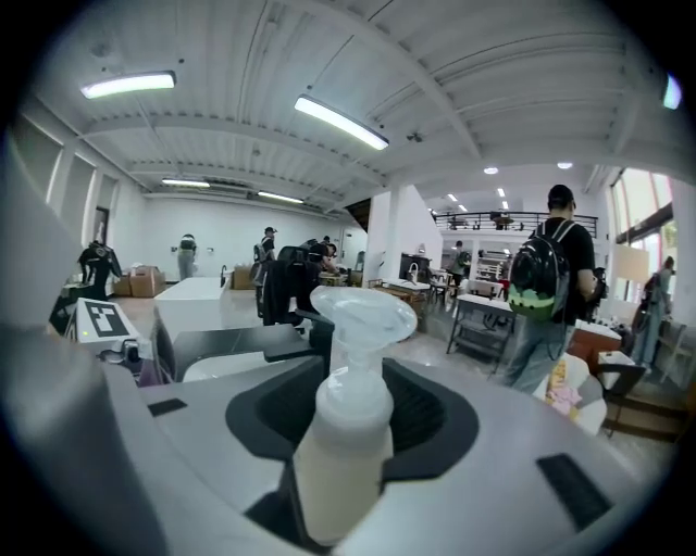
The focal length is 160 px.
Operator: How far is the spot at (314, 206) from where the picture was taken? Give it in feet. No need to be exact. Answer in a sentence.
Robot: Its depth is about 17 ft.
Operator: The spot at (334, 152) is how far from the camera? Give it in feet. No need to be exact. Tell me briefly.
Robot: Maybe 8 ft.
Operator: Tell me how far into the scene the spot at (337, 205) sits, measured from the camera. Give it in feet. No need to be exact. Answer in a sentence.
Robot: That's 16 ft.
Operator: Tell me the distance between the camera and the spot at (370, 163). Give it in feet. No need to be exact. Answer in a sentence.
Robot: The camera is 9 ft from the spot at (370, 163).
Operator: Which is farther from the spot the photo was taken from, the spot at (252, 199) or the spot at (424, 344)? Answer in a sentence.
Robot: The spot at (252, 199), it's more distant.
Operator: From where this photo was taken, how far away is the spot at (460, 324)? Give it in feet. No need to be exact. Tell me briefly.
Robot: About 6 ft.
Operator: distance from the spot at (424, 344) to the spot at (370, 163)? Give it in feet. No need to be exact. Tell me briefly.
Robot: Approximately 11 ft.
